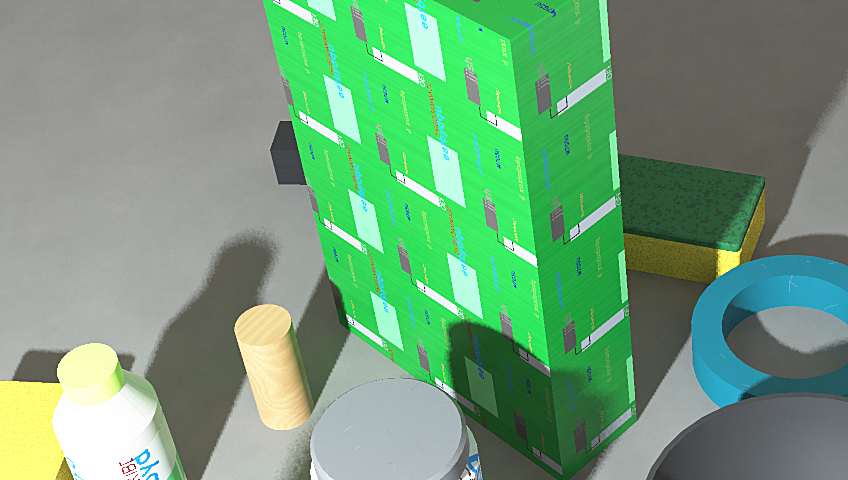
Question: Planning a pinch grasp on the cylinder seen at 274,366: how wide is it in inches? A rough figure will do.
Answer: 1 inch

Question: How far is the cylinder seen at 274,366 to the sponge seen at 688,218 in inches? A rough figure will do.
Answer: 10 inches

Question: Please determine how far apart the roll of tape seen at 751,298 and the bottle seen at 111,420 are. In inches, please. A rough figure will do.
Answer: 14 inches

